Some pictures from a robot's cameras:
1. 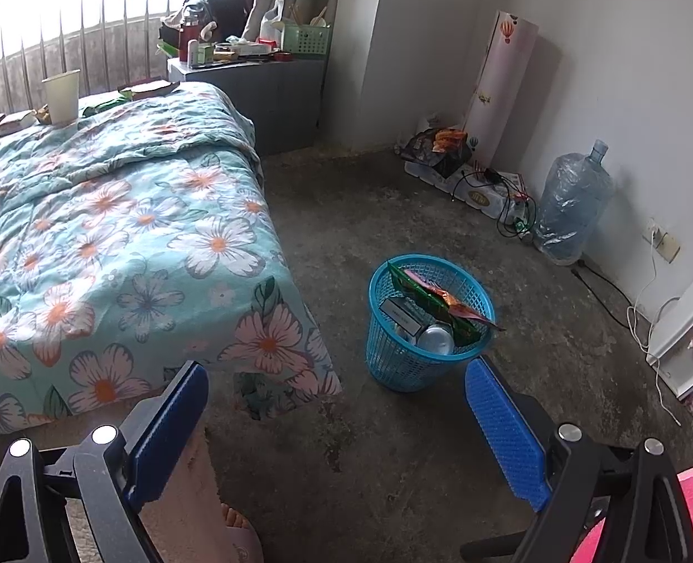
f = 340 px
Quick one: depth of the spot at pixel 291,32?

42.0 inches

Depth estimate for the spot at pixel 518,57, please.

40.3 inches

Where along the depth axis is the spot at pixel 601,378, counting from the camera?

32.4 inches

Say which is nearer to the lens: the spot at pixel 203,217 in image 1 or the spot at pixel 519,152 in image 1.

the spot at pixel 203,217 in image 1

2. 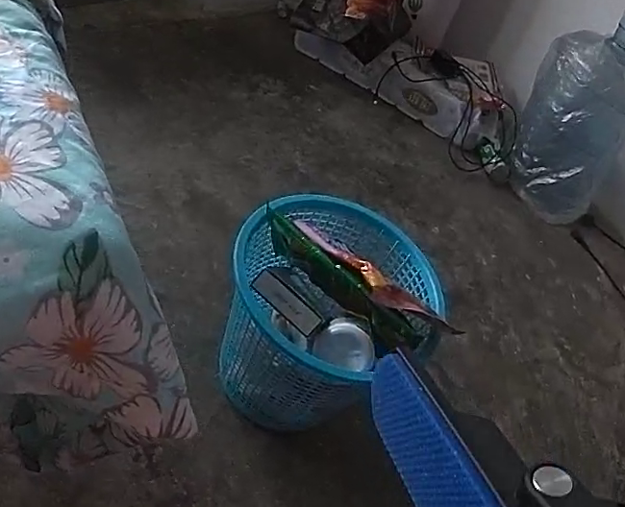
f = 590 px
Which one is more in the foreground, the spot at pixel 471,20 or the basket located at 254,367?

the basket located at 254,367

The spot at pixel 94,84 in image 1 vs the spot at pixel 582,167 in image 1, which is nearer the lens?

the spot at pixel 582,167 in image 1

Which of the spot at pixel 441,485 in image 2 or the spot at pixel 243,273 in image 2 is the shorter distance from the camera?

the spot at pixel 441,485 in image 2

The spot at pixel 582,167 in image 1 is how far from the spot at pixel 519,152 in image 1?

17.7 inches

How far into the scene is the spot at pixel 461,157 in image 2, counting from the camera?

53.6 inches

